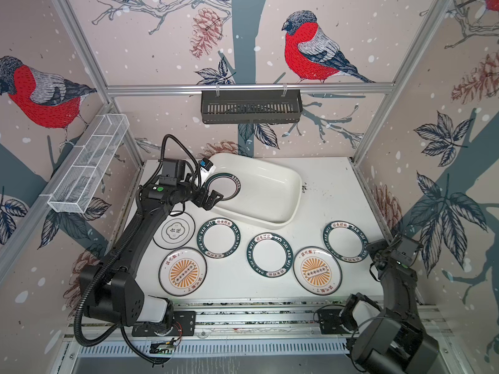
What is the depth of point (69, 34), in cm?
77.1
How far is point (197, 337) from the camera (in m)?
0.729
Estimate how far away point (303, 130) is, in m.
1.146
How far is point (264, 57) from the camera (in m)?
0.885
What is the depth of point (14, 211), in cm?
58.7
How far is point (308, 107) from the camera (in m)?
1.039
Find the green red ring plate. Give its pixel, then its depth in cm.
(234, 178), 113.0 cm
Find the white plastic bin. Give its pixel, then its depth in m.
(270, 197), 1.066 m
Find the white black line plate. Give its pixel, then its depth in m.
(175, 232), 0.964 m
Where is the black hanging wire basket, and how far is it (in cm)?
(217, 105), 96.2 cm
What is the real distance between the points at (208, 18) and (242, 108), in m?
0.385
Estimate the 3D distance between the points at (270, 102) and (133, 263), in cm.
80.9
